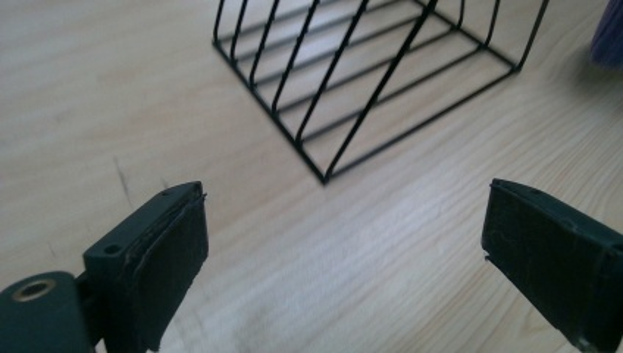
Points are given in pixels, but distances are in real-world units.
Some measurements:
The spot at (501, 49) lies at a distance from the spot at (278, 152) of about 0.213 metres.
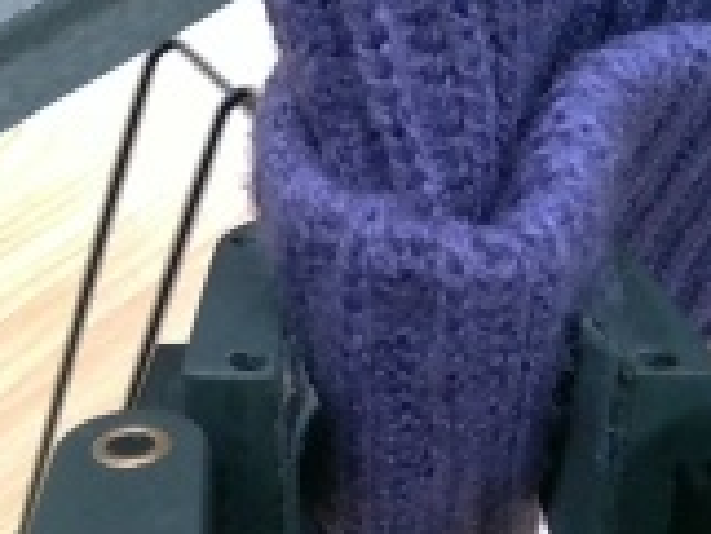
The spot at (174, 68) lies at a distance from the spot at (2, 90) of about 0.953 metres.
